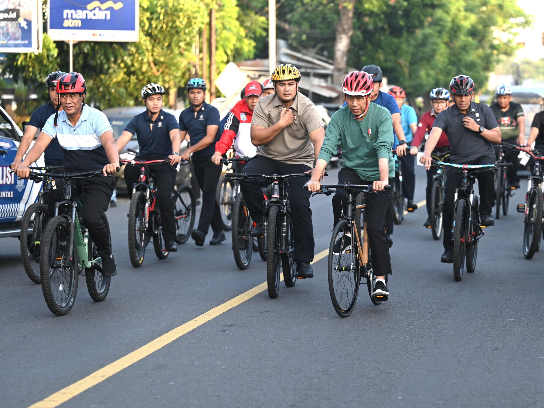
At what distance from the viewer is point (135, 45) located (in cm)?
4506

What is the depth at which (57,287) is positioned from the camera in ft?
45.3

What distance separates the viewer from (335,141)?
14.2m

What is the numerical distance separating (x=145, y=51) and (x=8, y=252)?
25214 millimetres

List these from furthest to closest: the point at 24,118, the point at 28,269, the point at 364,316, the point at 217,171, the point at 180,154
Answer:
the point at 24,118 > the point at 180,154 > the point at 217,171 > the point at 28,269 > the point at 364,316

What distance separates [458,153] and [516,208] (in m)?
13.2

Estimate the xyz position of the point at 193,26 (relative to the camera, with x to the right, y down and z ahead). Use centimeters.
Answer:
(-216, -492, 4881)

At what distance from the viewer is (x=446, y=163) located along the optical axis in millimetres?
17187

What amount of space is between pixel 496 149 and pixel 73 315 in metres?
14.6

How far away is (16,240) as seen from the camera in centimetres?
2325

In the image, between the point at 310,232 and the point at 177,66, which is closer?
the point at 310,232

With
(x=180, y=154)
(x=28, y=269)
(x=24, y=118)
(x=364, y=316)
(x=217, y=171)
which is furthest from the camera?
(x=24, y=118)

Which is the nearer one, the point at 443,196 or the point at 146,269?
the point at 146,269

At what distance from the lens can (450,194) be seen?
17562 mm

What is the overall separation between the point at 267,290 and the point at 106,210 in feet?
5.73

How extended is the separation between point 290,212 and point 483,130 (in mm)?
2790

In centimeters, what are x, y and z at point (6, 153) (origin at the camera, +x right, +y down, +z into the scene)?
(-274, -52, 1820)

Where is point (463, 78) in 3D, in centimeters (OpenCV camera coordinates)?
(188, -123, 1728)

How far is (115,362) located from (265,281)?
227 inches

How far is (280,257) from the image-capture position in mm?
15437

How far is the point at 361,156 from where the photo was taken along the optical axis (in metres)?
14.4

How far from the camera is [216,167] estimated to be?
21.6m

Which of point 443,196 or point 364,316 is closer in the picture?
point 364,316
